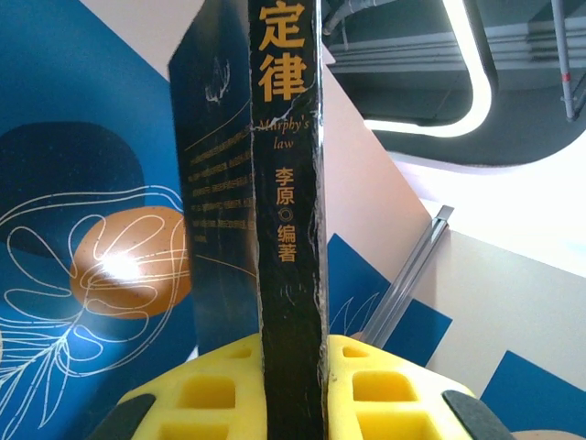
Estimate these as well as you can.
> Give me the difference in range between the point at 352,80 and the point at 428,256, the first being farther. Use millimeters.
2003 mm
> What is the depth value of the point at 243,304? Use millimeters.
129 mm
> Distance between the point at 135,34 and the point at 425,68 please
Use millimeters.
2324 mm
